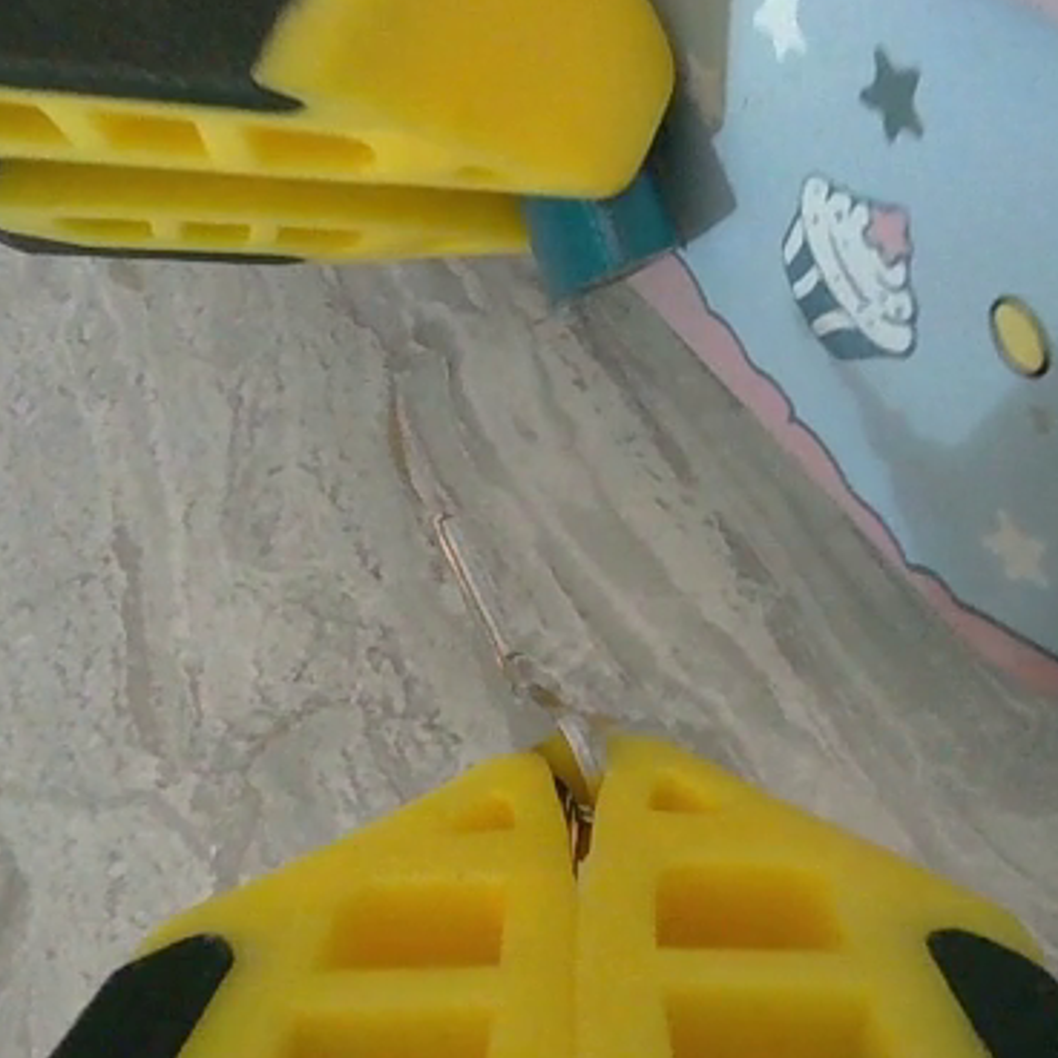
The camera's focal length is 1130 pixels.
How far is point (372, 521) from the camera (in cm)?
19.3
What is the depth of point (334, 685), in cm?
18.0
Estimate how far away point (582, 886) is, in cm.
6.9
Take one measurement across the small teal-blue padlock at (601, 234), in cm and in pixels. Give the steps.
Physical size ≈ 1.5 cm
Opposite edges: (530, 252), (667, 218)
Size in the image = √((667 - 530)² + (252 - 218)²) = 141 px
